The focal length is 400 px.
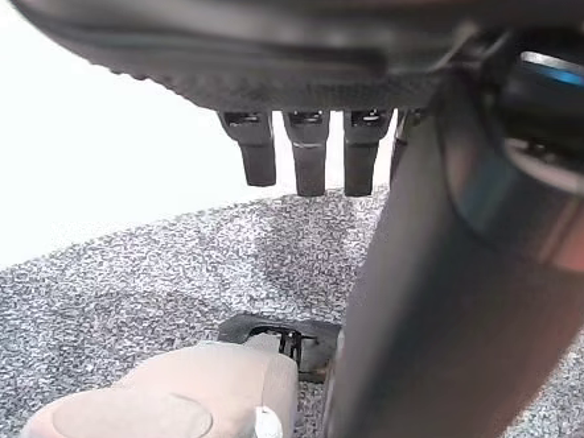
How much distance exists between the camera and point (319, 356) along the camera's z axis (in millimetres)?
422

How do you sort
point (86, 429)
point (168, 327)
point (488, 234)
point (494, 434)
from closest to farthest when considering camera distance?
point (488, 234)
point (494, 434)
point (86, 429)
point (168, 327)

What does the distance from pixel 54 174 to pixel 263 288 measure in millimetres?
271

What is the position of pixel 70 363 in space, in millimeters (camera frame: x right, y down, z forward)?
(-230, 151, 438)

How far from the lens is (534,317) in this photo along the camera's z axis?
58 mm

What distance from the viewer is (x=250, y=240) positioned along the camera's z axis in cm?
46.9

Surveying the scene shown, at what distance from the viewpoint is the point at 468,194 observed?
5.5cm

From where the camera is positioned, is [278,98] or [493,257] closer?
[493,257]

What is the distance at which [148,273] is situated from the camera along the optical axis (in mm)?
466

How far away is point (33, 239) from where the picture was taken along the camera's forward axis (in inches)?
18.28

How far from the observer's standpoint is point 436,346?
66mm

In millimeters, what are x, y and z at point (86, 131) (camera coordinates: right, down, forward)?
(-237, -102, 484)

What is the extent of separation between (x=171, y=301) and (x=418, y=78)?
0.444m

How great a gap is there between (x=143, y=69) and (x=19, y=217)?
0.490 m

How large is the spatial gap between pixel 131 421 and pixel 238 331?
0.282m

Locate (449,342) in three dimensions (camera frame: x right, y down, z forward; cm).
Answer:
(2.6, 2.1, 6.5)

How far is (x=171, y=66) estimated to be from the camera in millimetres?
63

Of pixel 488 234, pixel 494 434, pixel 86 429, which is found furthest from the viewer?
pixel 86 429

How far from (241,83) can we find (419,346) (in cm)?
5.5

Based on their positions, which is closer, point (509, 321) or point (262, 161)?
point (509, 321)

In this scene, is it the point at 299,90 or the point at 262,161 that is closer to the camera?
the point at 299,90

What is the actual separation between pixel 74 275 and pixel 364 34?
0.487 metres

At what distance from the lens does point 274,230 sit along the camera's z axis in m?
0.471
